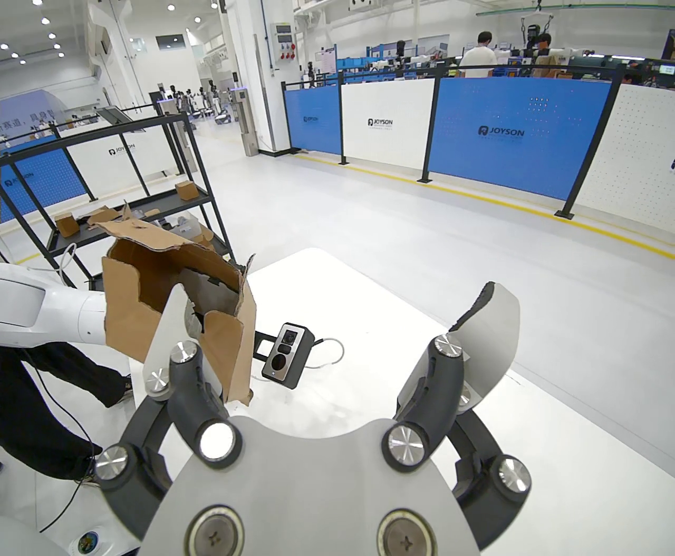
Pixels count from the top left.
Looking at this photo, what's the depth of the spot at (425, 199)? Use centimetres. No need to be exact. 259
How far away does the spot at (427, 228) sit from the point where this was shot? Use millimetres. 2133
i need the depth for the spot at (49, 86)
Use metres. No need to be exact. 3.71
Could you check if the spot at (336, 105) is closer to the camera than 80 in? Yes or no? no
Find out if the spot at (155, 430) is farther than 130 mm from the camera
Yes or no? no
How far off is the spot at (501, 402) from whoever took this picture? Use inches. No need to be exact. 16
